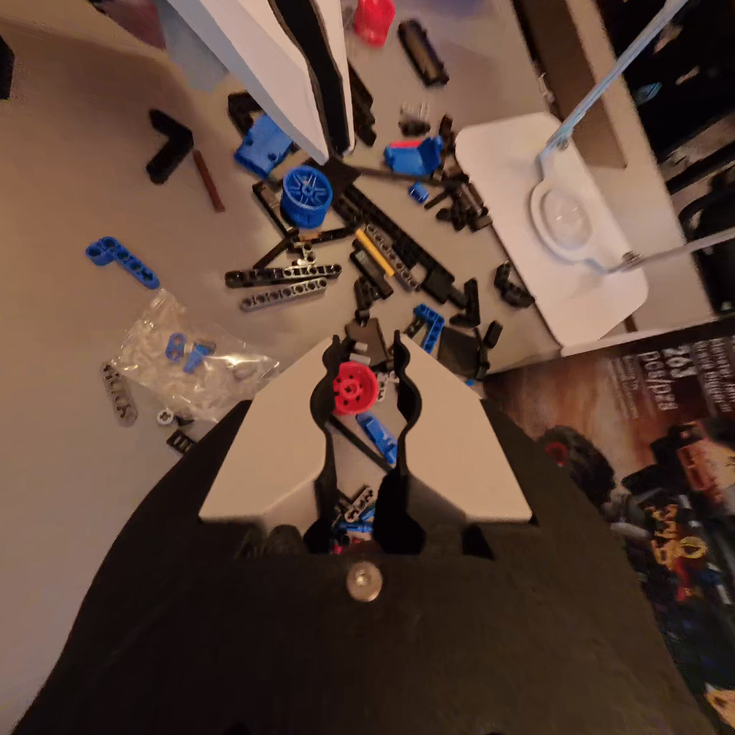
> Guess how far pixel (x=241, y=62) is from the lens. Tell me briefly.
9.7 cm from the camera.
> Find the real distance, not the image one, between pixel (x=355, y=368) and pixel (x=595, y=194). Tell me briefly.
That's roughly 34.2 cm.
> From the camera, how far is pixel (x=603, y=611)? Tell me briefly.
It's about 5.0 cm away.
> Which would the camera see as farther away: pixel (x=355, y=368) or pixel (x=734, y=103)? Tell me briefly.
I'd go with pixel (x=734, y=103).
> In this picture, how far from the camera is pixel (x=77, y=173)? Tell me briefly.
It's roughly 16.6 cm from the lens.
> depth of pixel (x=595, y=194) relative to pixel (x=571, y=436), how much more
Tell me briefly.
15.1 cm more distance.
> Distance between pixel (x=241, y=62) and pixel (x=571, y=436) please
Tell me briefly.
My estimate is 22.2 cm.
